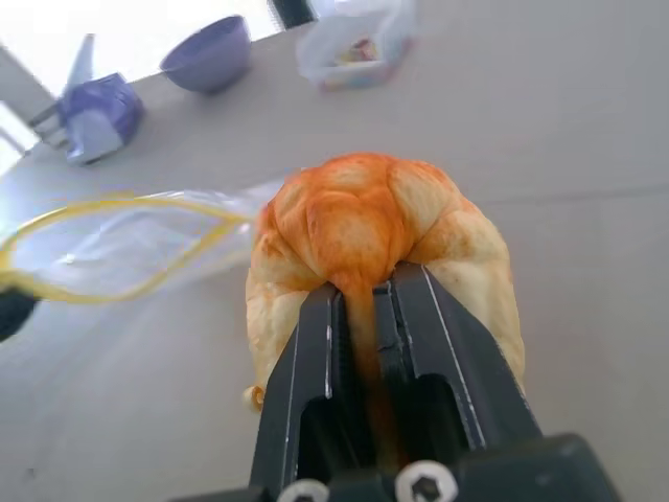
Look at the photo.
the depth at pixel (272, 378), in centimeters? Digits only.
6.7

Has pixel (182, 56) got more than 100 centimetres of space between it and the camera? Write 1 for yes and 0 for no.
0

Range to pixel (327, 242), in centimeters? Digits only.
8.6

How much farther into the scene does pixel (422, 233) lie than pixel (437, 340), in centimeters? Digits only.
3.4

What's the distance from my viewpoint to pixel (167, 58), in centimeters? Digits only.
60.1

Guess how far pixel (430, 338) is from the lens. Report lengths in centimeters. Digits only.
6.4

